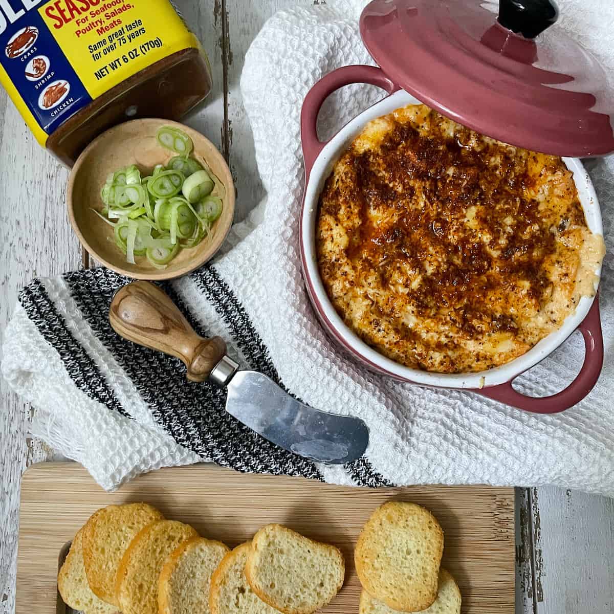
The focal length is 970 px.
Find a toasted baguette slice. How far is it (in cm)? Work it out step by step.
Location: (112, 543)
Endpoints: (91, 589), (132, 503)
Span in the image = √((132 − 91)² + (589 − 503)²) = 95 px
Actual span ≈ 4.5 cm
Distance = focal length × actual span / span in the image = 970 × 4.5 / 95 = 45.9 cm
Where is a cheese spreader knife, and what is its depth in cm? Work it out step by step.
Location: (243, 386)
Endpoints: (114, 295), (353, 460)
Span in the image = √((353 − 114)² + (460 − 295)²) = 290 px
Actual span ≈ 13.5 cm
Distance = focal length × actual span / span in the image = 970 × 13.5 / 290 = 45.2 cm
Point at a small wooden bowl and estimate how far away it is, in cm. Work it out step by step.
Location: (145, 158)
Endpoints: (81, 153), (216, 250)
Span in the image = √((216 − 81)² + (250 − 153)²) = 166 px
Actual span ≈ 8.1 cm
Distance = focal length × actual span / span in the image = 970 × 8.1 / 166 = 47.3 cm
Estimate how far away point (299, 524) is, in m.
0.48
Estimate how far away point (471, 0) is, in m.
0.40
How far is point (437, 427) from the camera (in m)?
0.46
